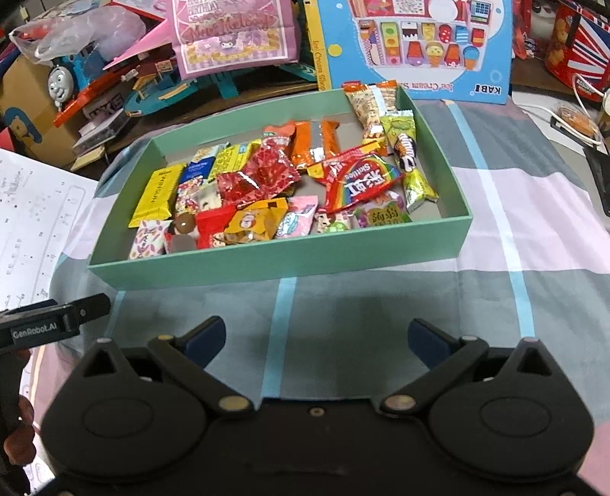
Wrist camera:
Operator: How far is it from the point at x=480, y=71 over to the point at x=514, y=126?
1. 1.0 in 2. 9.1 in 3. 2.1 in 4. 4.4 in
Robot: 4. 4.4 in
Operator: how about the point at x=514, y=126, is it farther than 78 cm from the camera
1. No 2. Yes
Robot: 1. No
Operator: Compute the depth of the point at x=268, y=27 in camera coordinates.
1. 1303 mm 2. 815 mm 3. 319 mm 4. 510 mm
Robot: 3. 319 mm
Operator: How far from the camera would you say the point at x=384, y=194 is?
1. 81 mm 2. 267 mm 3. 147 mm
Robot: 2. 267 mm
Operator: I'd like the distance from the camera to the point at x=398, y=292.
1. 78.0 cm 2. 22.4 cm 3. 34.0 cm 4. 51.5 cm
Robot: 2. 22.4 cm
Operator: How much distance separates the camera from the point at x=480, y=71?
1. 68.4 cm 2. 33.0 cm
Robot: 2. 33.0 cm
